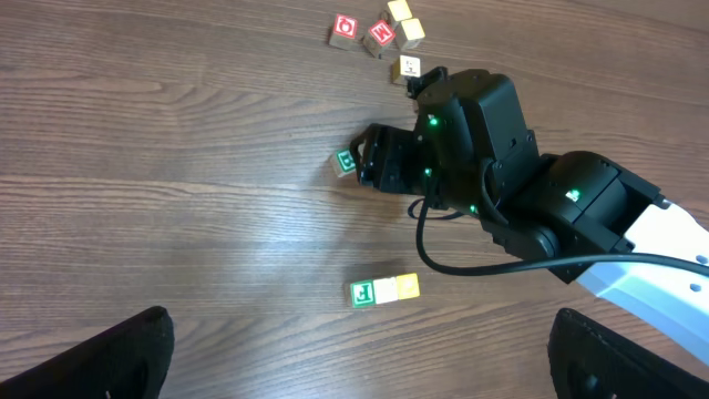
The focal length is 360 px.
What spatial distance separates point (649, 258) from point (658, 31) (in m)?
0.787

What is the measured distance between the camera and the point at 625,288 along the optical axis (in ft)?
0.762

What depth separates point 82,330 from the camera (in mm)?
378

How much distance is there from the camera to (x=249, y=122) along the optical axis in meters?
0.462

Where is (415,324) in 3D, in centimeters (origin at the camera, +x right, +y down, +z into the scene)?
(8.2, 16.9, 49.0)

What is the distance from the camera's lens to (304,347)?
0.443m

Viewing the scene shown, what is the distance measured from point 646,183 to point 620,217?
3.0cm

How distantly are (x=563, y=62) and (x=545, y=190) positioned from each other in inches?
20.37

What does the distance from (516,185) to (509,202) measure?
17 mm

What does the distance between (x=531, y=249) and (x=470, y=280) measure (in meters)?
0.286

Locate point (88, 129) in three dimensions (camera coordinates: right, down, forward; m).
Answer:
(-0.305, -0.081, 0.406)

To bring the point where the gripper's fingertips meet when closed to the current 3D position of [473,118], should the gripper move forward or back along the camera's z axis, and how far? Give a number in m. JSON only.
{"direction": "forward", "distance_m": 0.160}

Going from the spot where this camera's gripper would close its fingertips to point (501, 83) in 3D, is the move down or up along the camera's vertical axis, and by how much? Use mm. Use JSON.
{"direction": "up", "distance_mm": 114}

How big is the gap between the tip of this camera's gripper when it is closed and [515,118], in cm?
22.2

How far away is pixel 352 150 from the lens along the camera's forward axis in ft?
1.467

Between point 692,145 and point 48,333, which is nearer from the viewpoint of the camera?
point 48,333

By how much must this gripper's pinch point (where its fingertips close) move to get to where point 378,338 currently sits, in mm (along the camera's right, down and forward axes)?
(30, 148, 377)

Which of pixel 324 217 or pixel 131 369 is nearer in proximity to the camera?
pixel 131 369

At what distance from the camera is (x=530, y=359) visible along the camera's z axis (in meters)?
0.535

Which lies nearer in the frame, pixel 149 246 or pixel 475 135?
pixel 475 135

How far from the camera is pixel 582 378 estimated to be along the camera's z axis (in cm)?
8.1

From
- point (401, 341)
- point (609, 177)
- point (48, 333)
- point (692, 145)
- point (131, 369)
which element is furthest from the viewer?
point (692, 145)

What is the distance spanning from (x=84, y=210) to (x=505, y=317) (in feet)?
1.854

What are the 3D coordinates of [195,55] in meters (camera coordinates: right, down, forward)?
(-0.204, -0.183, 0.454)

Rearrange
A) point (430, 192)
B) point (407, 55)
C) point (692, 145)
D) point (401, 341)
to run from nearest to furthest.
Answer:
point (430, 192) < point (401, 341) < point (407, 55) < point (692, 145)

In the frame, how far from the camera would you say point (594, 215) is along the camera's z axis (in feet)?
0.771

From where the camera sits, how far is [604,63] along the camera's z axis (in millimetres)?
672
